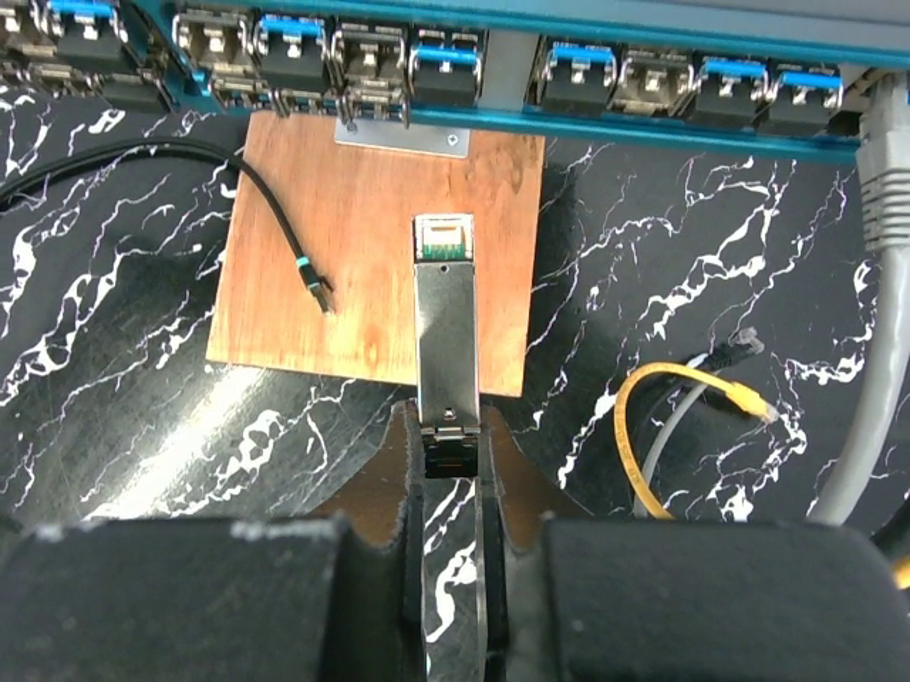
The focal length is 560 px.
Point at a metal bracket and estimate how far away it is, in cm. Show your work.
Location: (437, 141)
Endpoints: (336, 129), (468, 144)
Apparent span = √((468 - 336)² + (144 - 129)²) = 133 px
True span ≈ 9.8 cm
Depth = focal length · true span / apparent span = 560 · 9.8 / 133 = 41.3 cm
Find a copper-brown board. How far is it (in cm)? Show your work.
Location: (351, 199)
Endpoints: (363, 377), (388, 151)
Apparent span = √((388 - 363)² + (377 - 151)²) = 227 px
True span ≈ 16.9 cm
Depth = focal length · true span / apparent span = 560 · 16.9 / 227 = 41.7 cm
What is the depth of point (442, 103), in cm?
11.1
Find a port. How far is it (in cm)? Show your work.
Location: (447, 57)
Endpoints: (408, 67), (482, 67)
Apparent span = 482 - 408 = 74 px
True span ≈ 1.4 cm
Depth = focal length · true span / apparent span = 560 · 1.4 / 74 = 10.6 cm
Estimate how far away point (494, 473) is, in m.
0.10
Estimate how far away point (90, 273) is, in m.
0.40
